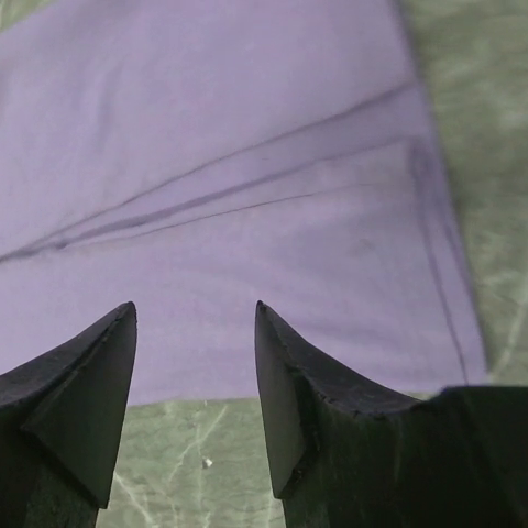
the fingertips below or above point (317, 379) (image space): above
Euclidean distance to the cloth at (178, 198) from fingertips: 99 mm
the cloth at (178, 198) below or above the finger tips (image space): above
